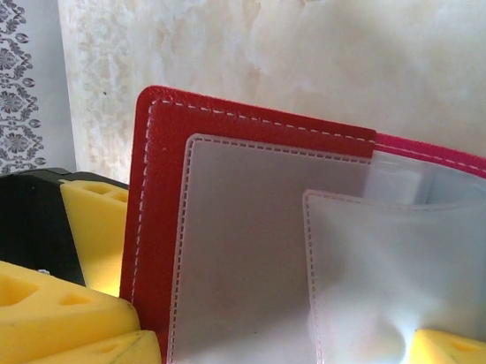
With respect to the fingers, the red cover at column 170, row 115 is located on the left.
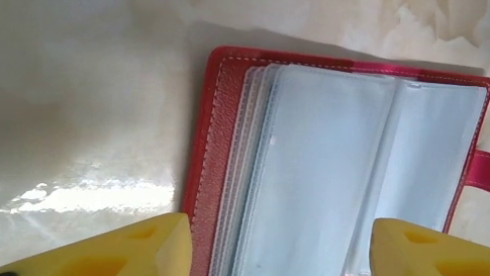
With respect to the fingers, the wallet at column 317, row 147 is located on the right.
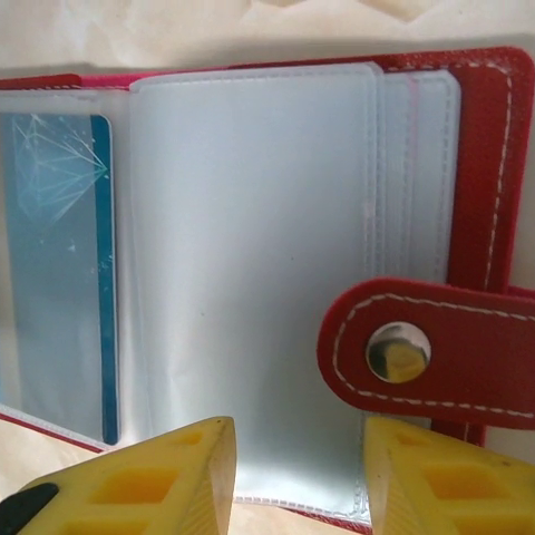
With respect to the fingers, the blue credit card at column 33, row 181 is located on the left.
